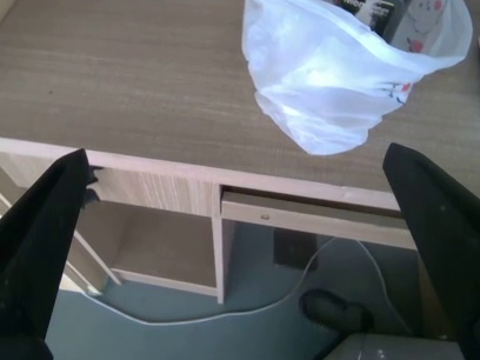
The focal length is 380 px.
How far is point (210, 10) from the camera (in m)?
0.504
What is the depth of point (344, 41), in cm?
30.2
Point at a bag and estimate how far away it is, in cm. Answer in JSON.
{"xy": [335, 79], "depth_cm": 32.4}
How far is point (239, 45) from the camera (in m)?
0.465
